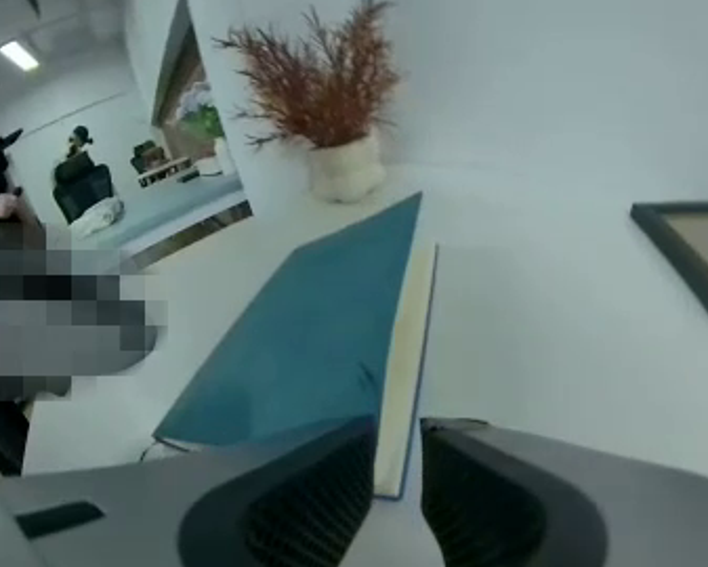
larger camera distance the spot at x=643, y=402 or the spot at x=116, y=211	spot at x=116, y=211
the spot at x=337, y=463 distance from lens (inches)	3.2
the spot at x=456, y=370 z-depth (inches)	6.6
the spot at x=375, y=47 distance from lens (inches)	12.3
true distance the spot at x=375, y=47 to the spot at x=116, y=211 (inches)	48.4
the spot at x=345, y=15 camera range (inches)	17.5
